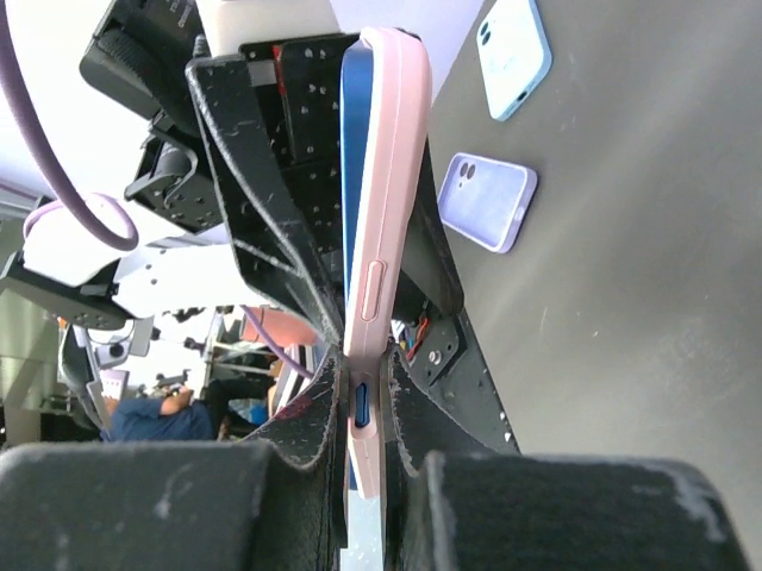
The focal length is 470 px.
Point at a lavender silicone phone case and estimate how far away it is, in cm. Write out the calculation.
Pixel: (485, 195)
Opposite edges: (468, 237), (498, 160)
Apparent size = √((498 − 468)² + (237 − 160)²) = 83 px
True size ≈ 7.7 cm
Distance from the camera = focal length × true size ÷ apparent size = 470 × 7.7 ÷ 83 = 43.6 cm
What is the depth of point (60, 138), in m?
0.647
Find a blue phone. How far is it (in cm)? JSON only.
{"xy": [355, 92], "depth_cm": 10.3}
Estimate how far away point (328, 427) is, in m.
0.083
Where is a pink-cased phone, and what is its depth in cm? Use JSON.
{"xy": [400, 100], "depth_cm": 9.6}
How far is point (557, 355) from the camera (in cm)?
32.7
